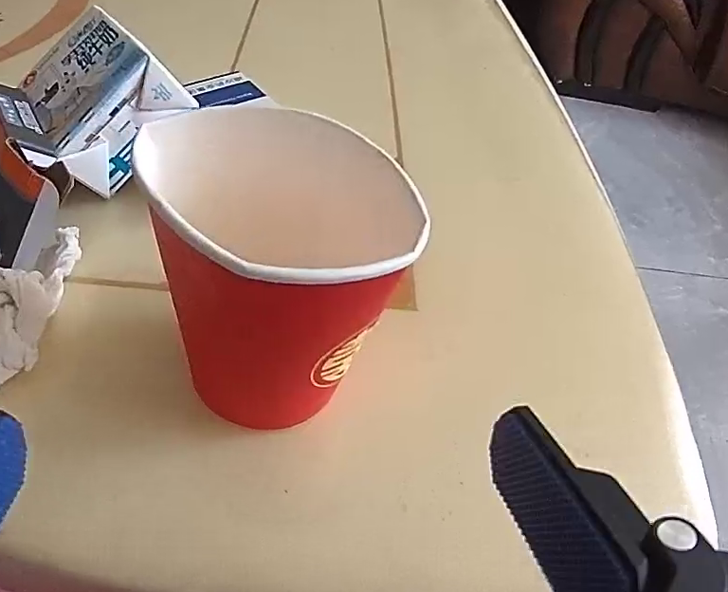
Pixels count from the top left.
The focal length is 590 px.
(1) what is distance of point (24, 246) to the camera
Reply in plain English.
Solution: The camera depth at point (24, 246) is 7.8 inches.
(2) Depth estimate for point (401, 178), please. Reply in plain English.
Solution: Point (401, 178) is at a depth of 5.9 inches.
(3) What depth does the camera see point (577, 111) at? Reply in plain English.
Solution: Point (577, 111) sits 49.6 inches from the camera.
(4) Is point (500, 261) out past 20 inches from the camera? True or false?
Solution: False
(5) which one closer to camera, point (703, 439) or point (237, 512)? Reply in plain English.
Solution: Of the two, point (703, 439) and point (237, 512), the one nearest the camera is point (237, 512).
